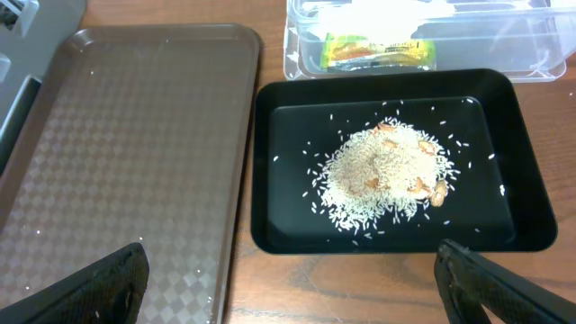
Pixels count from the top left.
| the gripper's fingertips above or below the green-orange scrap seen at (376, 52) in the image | below |
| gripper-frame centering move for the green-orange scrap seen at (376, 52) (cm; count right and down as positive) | +10.4, -4.5 |
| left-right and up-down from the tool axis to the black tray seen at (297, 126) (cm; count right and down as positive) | +1.3, +3.7 |
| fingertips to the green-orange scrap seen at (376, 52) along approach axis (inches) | 11.4 |
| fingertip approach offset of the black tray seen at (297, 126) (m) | 0.264 |
